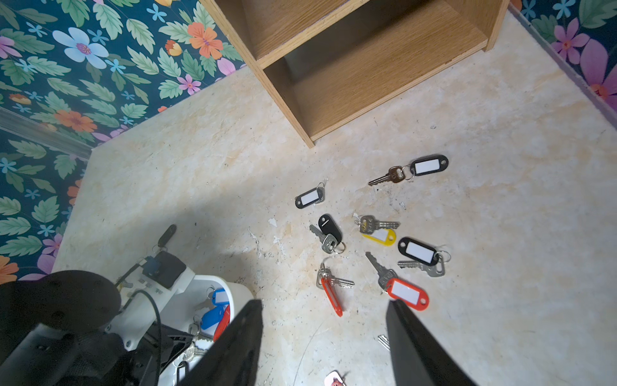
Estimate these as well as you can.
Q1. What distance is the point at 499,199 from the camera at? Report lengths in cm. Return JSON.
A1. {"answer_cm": 26.1}

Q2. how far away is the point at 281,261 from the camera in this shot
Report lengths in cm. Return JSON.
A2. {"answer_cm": 33.5}

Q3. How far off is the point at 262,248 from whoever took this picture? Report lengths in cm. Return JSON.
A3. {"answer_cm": 35.5}

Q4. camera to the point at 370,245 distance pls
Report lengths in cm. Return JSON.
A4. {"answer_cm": 29.6}

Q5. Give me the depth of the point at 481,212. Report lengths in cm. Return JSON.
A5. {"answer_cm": 26.4}

